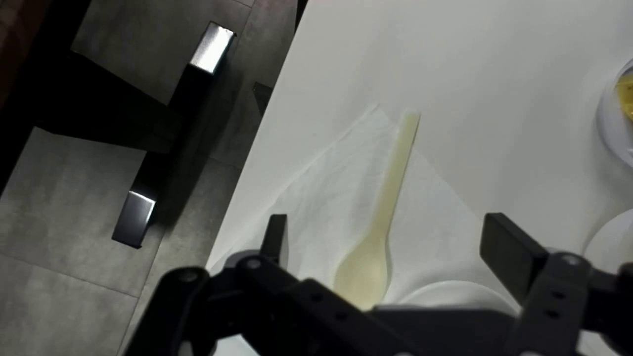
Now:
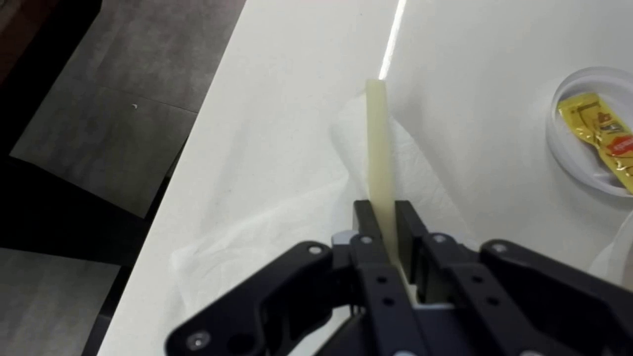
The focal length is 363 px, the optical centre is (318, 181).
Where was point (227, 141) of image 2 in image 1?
[314, 88]
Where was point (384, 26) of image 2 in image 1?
out of view
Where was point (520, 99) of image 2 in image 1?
[585, 69]
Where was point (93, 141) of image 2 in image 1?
[106, 14]
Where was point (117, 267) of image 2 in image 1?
[143, 152]
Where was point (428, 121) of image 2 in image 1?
[496, 84]
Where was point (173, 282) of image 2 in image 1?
[268, 208]
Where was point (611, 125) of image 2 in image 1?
out of view
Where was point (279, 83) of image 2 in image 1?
[364, 32]
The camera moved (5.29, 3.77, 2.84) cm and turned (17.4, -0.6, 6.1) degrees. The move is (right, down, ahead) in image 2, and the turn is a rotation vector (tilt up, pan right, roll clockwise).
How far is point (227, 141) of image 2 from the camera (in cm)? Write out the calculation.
Match in image 1: (314, 88)
Lens distortion: small
Corrected for the turn = (314, 88) rotated by (-17.4, 0.6, -6.1) degrees = (314, 201)
Shift in x = 314 - 227 = 87 px
Pixels from centre = 314 - 318 = -4 px
Depth = (focal length · move right - pixels from centre · move ahead) / shift = (363 · 5.29 - (-4) · 2.84) / 87 = (1920.27 - (-11.36)) / 87 = 1931.63 / 87 = 22.2 cm
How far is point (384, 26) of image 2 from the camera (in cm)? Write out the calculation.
Match in image 1: out of view, so can't triangulate
Estimated depth ≈ 25.9 cm
